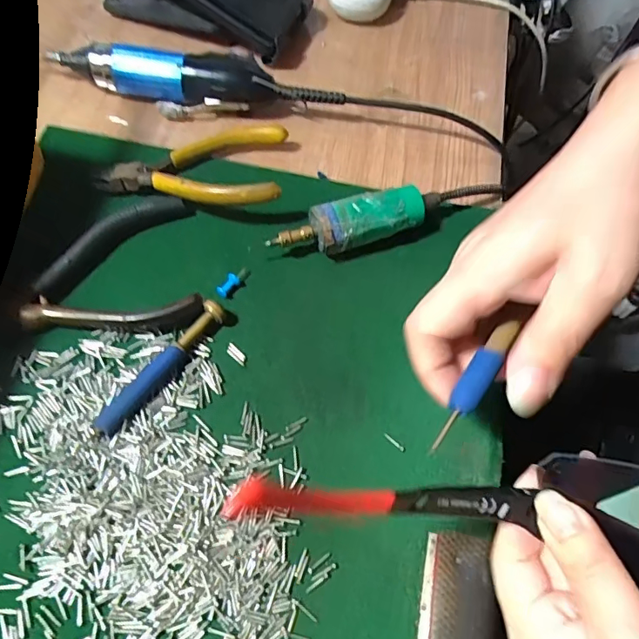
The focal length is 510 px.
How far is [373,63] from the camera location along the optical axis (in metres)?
0.398

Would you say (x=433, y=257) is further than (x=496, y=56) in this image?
No

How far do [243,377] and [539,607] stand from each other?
0.547 ft

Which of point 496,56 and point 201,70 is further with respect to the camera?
point 496,56

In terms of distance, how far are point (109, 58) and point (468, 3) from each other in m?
0.301

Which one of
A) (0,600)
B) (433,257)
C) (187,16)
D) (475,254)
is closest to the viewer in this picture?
(475,254)

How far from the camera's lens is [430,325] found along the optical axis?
0.204 m

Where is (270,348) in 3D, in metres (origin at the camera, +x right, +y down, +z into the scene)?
(-0.027, 0.016, 0.280)

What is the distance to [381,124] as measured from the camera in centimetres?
36.7

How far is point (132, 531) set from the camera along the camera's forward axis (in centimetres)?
23.2

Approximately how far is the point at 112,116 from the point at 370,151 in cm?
19.5

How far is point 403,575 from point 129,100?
35.5 centimetres

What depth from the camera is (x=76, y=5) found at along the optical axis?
43.4cm

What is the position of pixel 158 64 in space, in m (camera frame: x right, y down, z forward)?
(-0.108, -0.171, 0.342)

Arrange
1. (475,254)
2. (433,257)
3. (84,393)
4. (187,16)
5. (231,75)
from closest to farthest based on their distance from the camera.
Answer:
1. (475,254)
2. (84,393)
3. (433,257)
4. (231,75)
5. (187,16)

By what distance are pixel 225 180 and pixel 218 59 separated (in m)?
0.082

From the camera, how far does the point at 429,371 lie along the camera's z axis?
8.24 inches

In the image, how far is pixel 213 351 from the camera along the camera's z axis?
0.912 ft

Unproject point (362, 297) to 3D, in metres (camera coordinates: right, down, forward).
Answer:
(0.025, -0.013, 0.291)

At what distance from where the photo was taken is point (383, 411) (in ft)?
0.867

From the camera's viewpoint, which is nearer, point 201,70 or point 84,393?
point 84,393

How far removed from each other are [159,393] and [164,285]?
0.212ft

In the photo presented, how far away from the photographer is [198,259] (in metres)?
0.304
